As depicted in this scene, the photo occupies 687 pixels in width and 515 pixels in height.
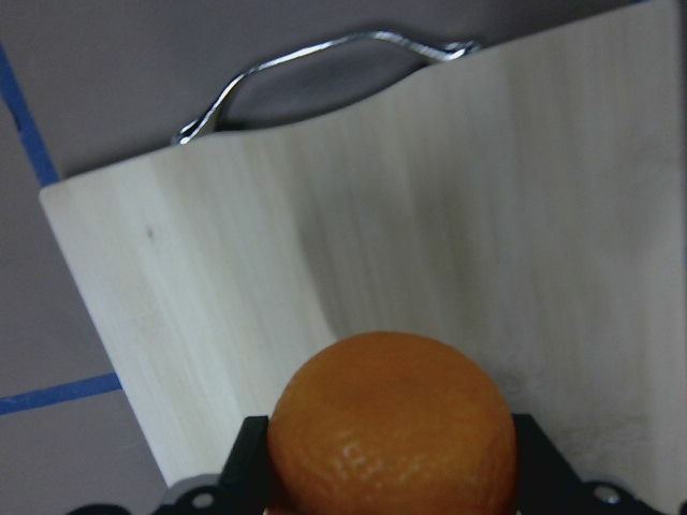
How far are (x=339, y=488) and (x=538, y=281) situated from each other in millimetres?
109

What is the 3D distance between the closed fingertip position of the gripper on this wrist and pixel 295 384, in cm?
4.4

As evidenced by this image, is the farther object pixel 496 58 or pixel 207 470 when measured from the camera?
pixel 207 470

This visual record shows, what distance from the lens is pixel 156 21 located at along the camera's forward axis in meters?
0.182

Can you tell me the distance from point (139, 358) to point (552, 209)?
0.591ft

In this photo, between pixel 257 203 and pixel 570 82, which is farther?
pixel 257 203

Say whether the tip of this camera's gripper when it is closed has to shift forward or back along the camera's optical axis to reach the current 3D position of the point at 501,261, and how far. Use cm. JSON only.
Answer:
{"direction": "forward", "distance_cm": 2.0}

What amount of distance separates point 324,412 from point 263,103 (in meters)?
0.118

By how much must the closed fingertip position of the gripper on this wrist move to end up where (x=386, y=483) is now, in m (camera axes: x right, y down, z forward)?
(-0.004, -0.009, -0.053)

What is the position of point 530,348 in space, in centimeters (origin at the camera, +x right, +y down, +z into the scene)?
(7.0, 3.4, 19.0)

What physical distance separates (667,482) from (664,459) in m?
0.012

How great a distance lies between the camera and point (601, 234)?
0.172 metres

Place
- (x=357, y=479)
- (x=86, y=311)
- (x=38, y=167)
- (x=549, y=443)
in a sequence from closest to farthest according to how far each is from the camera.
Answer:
(x=357, y=479), (x=549, y=443), (x=38, y=167), (x=86, y=311)

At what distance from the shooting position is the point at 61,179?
209 mm

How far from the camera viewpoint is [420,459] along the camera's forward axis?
0.360 ft

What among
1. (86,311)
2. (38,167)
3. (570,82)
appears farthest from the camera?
(86,311)

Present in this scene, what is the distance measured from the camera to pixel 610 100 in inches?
6.22

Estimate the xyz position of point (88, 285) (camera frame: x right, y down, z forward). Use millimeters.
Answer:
(-109, 11, 211)

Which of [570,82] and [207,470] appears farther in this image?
[207,470]

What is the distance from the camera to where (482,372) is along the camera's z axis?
134 millimetres

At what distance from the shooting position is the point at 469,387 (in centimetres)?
12.6

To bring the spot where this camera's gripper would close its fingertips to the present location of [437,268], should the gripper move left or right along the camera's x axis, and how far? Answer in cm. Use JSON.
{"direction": "right", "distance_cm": 2.1}

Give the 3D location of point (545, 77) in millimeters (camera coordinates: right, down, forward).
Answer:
(63, -58, 158)

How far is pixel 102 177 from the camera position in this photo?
0.641ft

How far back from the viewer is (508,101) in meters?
0.162

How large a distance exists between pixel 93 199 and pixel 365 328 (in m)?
0.120

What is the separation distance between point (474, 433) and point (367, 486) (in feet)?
0.091
